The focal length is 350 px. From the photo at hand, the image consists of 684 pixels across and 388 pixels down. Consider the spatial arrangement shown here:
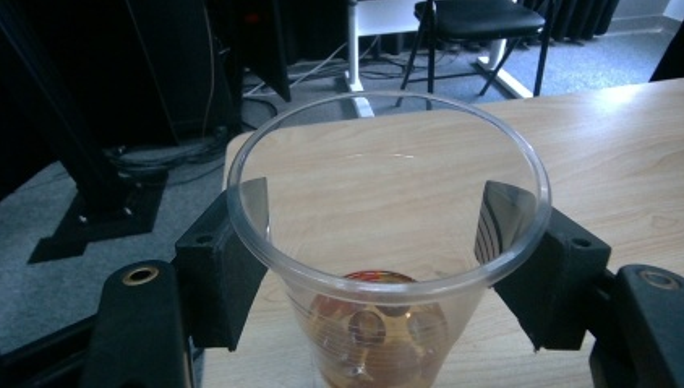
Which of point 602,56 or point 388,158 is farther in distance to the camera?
point 602,56

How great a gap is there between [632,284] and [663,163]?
32.2 cm

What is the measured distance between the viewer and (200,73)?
1.188 metres

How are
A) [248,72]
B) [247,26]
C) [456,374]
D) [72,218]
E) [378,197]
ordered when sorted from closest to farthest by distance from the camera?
1. [378,197]
2. [456,374]
3. [72,218]
4. [247,26]
5. [248,72]

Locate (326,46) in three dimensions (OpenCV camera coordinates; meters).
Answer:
(-0.087, -0.832, 1.981)

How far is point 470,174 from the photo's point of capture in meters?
0.107

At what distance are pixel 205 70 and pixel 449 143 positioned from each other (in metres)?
1.249

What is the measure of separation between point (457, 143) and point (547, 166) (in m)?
0.235

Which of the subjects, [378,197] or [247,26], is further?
[247,26]

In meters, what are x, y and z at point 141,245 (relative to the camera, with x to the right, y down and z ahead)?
(-0.608, 0.158, 1.064)

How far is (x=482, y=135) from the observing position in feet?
0.317

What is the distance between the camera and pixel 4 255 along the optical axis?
105.7 cm

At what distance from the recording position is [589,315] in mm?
72

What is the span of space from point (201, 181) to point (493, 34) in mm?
1120

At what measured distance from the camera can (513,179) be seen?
0.290 feet

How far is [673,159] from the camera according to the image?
0.973 feet

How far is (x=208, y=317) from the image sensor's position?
77 mm
